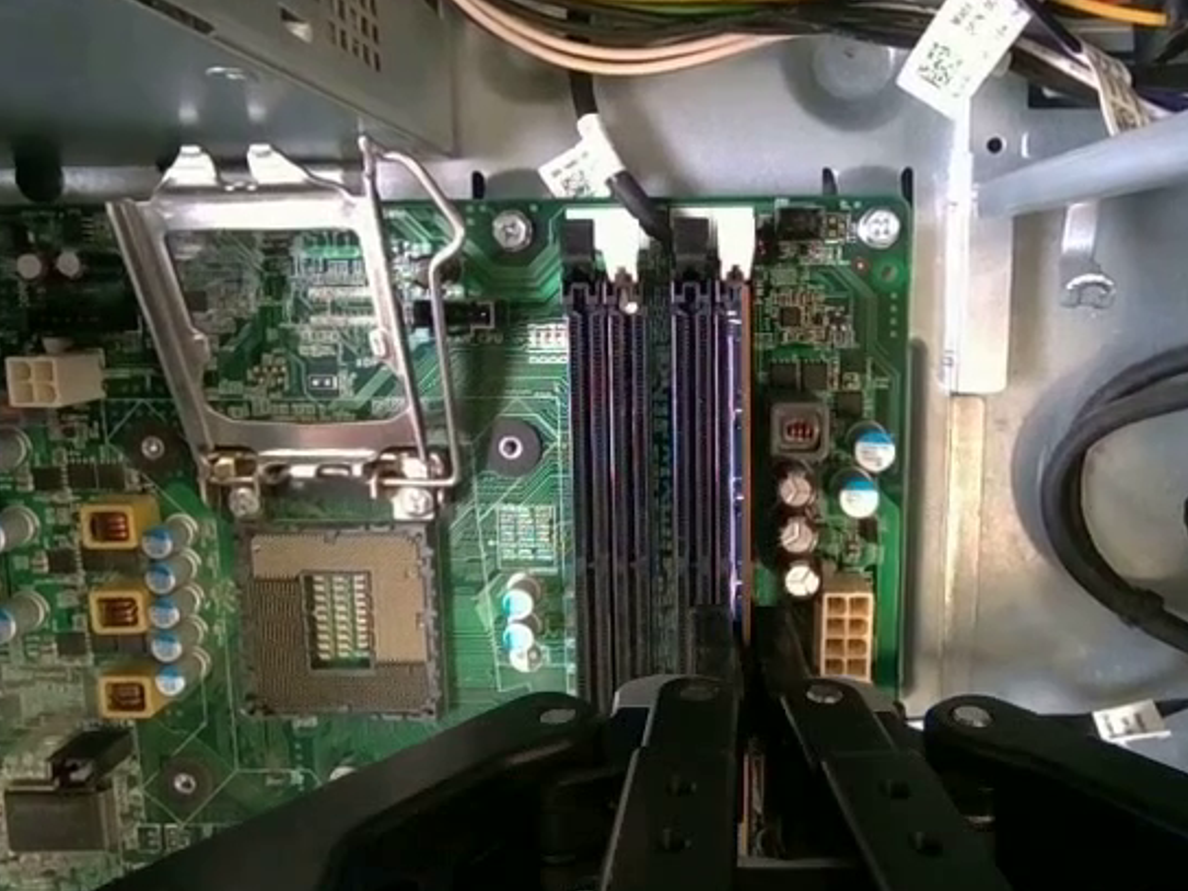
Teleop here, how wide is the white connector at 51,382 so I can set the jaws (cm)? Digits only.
1.0
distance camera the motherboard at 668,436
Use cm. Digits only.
16.6
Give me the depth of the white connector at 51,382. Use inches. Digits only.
6.4
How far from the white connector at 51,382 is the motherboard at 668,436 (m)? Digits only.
0.118
